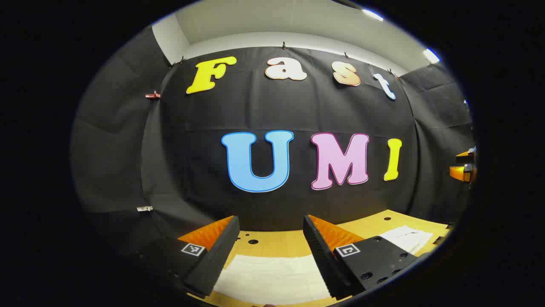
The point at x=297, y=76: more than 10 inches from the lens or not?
Yes.
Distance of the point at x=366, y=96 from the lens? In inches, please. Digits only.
23.1
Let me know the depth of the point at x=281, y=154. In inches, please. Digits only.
24.0
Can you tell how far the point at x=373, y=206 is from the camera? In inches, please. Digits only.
25.3
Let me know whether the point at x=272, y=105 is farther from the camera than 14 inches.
Yes.
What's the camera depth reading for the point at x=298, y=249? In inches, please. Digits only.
20.4
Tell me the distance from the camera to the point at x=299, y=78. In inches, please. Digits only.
23.2
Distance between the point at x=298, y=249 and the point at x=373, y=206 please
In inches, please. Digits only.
22.1
